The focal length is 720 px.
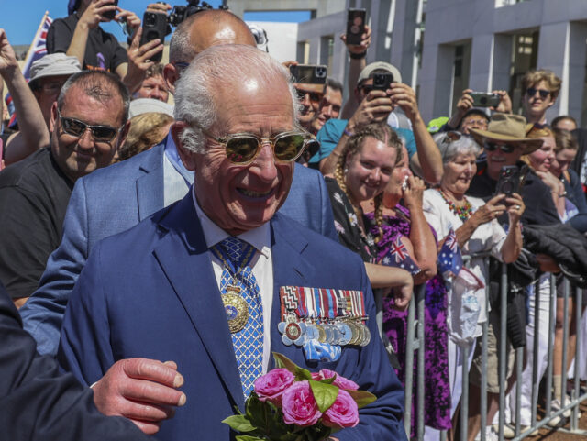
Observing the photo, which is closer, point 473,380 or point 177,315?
point 177,315

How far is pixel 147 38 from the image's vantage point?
4715 millimetres

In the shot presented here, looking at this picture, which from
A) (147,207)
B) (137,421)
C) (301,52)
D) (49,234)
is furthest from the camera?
(301,52)

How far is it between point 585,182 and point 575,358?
2.98m

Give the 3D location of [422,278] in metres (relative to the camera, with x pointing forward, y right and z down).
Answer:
(4.16, 0.74, 0.33)

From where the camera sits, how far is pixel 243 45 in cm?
216

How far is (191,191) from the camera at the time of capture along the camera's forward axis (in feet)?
7.32

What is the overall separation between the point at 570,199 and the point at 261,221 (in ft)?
19.8

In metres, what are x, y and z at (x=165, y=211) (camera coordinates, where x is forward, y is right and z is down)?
(2.22, -0.39, -0.03)

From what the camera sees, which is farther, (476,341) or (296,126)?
(476,341)

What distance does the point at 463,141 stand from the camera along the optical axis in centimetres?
534

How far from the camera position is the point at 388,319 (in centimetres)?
409

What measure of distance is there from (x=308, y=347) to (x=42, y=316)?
0.81 meters

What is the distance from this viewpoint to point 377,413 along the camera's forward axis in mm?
2180

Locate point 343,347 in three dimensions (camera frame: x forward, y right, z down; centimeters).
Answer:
(212, 15, 37)

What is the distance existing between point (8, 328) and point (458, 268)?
11.6 feet

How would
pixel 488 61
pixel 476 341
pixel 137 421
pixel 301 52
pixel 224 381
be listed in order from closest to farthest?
pixel 137 421, pixel 224 381, pixel 476 341, pixel 488 61, pixel 301 52

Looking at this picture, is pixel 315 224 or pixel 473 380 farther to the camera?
pixel 473 380

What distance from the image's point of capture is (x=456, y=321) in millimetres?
4715

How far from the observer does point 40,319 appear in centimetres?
217

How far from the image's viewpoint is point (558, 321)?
21.8 feet

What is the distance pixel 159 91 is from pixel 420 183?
236cm

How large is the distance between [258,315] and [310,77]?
358cm
